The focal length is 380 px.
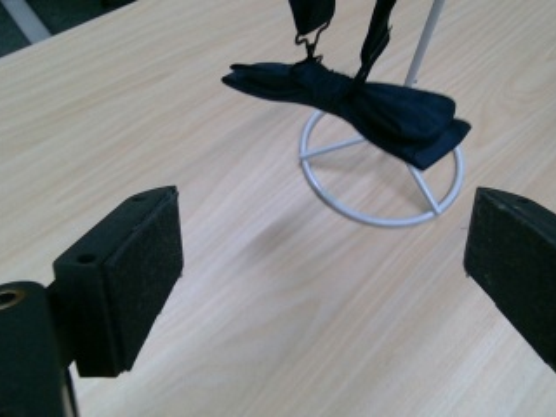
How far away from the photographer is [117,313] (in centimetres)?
7.3

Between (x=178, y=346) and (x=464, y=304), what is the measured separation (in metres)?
0.194

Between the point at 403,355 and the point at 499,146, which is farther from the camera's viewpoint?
the point at 499,146

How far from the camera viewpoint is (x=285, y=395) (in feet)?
0.747

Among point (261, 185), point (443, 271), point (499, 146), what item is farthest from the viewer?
point (499, 146)

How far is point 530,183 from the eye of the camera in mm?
304

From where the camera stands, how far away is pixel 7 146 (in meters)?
0.314

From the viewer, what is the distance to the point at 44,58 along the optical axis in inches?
14.31

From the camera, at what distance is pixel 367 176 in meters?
0.304

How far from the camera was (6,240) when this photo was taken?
275mm

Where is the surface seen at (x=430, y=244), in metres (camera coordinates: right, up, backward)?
(0.114, -0.027, -0.276)

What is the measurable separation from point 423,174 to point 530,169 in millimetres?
98

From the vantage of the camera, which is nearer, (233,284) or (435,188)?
(233,284)

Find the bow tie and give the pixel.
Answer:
(358, 105)

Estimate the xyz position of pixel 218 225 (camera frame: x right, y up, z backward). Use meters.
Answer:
(-0.044, -0.012, -0.283)

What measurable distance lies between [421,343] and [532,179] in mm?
178

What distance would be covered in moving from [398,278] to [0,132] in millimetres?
336

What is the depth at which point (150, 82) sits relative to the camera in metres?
0.350
